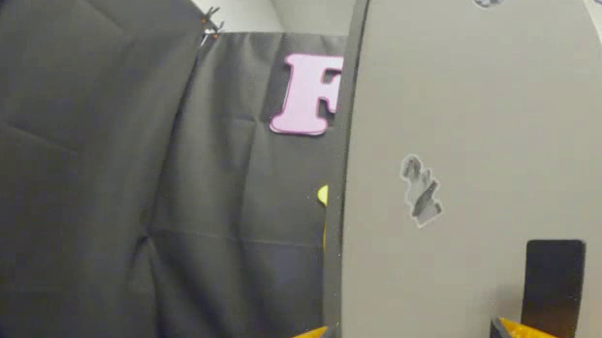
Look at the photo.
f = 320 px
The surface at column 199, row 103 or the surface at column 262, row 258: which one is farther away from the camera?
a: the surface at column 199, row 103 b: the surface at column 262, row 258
a
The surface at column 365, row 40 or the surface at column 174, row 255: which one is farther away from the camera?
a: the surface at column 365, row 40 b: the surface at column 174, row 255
b
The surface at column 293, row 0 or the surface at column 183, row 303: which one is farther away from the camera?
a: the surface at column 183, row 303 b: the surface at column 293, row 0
b
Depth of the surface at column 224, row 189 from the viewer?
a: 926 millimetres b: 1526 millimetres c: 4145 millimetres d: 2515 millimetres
a
